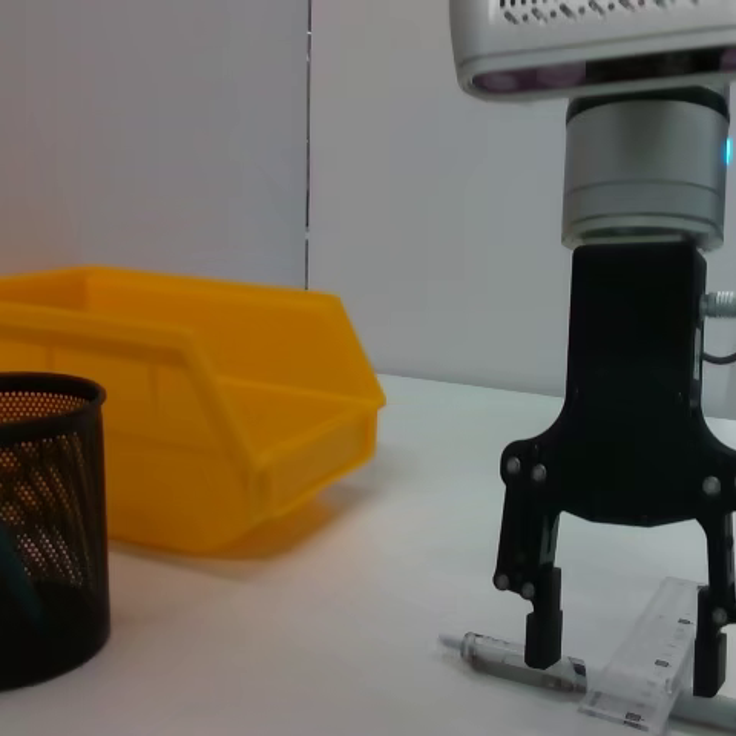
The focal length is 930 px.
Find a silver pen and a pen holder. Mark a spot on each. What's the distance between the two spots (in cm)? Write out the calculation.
Silver pen: at (496, 658), depth ~ 38.2 cm
Pen holder: at (52, 578), depth ~ 36.1 cm
Difference in the image plane ~ 17.4 cm
Depth difference = 38.2 - 36.1 = 2.1 cm
Straight-line distance = sqrt(difference in the image plane**2 + depth difference**2) = sqrt(17.4**2 + 2.1**2) = 17.5 cm
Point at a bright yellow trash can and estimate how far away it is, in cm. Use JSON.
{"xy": [220, 394], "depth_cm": 43.7}
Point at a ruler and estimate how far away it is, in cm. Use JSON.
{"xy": [635, 690], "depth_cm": 35.9}
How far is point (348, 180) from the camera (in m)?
0.869
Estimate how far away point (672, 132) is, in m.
0.286
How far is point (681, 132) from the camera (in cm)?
28.6
